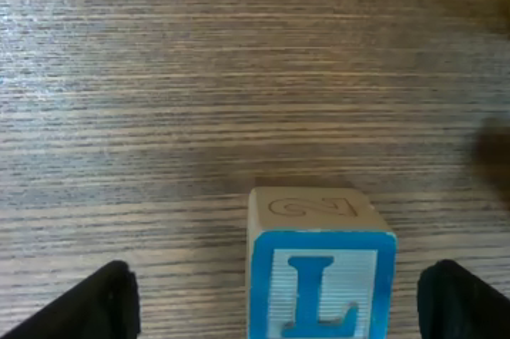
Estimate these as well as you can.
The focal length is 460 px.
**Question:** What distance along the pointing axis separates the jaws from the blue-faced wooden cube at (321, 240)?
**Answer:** The blue-faced wooden cube at (321, 240) is 6 mm ahead.

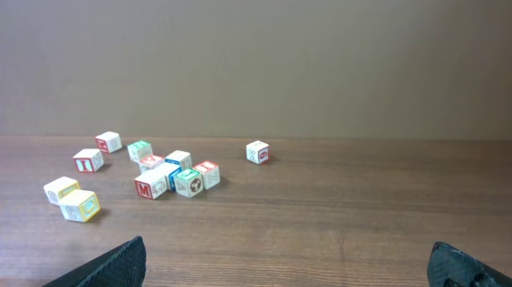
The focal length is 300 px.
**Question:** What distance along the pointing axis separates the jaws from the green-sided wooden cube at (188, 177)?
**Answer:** The green-sided wooden cube at (188, 177) is 300 mm ahead.

